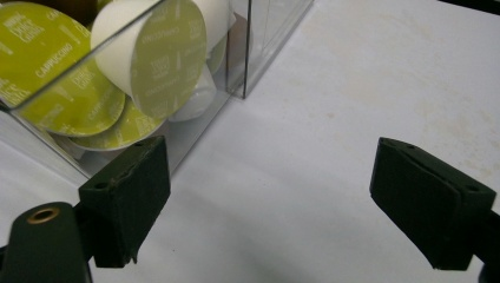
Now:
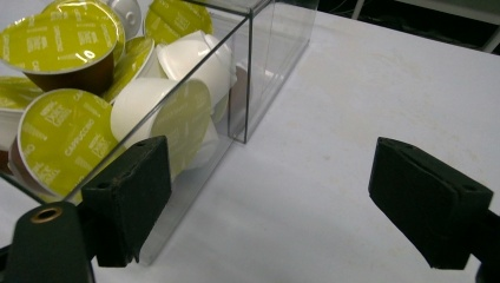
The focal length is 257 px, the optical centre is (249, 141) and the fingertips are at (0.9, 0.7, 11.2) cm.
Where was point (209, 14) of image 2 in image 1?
out of view
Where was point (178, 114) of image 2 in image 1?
[168, 39]
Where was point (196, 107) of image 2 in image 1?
[189, 37]
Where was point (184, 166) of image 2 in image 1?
[176, 108]
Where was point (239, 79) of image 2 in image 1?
[239, 25]
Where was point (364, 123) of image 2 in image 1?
[371, 82]
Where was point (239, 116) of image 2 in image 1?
[238, 71]
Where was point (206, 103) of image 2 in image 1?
[202, 36]
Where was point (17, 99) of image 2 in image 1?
out of view
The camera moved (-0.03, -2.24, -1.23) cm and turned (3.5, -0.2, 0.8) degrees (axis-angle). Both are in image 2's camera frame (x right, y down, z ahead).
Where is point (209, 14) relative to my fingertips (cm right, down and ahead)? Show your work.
In image 1: out of view, so can't triangulate
Estimated depth: about 18.7 cm
Right of the camera = (x - centre x) * depth / focal length = (209 - 249) * 18.7 / 257 = -2.9 cm
Down from the camera = (y - centre y) * depth / focal length = (14 - 141) * 18.7 / 257 = -9.2 cm
Offset = (right, down, depth) - fingertips = (-2.9, -9.2, 18.7) - (0.9, 0.7, 11.2) = (-3.8, -9.9, 7.5) cm
Between the fingers? no
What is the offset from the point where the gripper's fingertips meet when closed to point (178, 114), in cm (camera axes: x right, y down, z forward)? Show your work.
In image 1: (168, 39)
Lens distortion: small
Without the rotation = (168, 39) rotated by (-3.5, 0.2, -0.8) degrees = (169, 58)
Shift in y = 58 - 114 = -56 px
Pixels from centre = 58 - 141 = -83 px
Depth = (focal length * move down - pixels from centre * move ahead) / shift = (257 * (-2.24) - (-83) * (-1.23)) / (-56) = (-575.68 - 102.09) / (-56) = -677.77 / (-56) = 12.1 cm
Right of the camera = (x - centre x) * depth / focal length = (178 - 249) * 12.1 / 257 = -3.3 cm
Down from the camera = (y - centre y) * depth / focal length = (114 - 141) * 12.1 / 257 = -1.3 cm
Offset = (right, down, depth) - fingertips = (-3.3, -1.3, 12.1) - (0.9, 0.7, 11.2) = (-4.2, -2.0, 0.9) cm
Between the fingers? maybe
